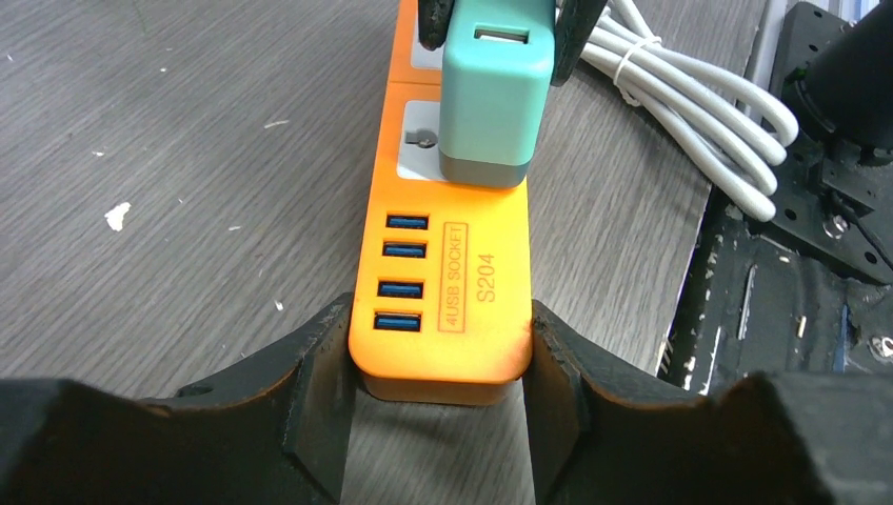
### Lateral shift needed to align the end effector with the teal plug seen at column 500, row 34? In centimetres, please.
1.5 cm to the right

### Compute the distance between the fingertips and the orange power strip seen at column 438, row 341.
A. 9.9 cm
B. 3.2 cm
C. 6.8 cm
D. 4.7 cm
B.

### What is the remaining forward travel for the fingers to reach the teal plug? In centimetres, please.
2.4 cm

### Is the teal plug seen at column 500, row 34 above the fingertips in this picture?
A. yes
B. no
A.

